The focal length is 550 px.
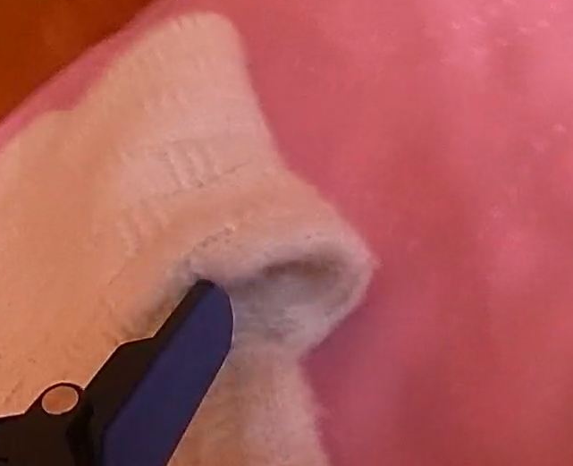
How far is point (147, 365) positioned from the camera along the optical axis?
0.091 metres

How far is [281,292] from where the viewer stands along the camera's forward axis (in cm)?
12.3

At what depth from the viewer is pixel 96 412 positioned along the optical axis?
0.264ft

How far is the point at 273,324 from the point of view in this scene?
123 mm

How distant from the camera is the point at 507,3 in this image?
0.436 ft

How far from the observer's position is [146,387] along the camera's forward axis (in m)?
0.088

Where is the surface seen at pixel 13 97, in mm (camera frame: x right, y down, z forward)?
(-212, -88, 369)

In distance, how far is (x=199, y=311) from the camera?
0.108 m

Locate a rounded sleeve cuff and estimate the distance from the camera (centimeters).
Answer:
[307,278], 12.1 centimeters

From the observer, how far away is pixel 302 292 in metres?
0.122

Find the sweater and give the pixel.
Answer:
[91,251]

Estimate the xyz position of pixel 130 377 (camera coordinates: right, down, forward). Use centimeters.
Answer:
(-2.7, 2.5, 8.8)
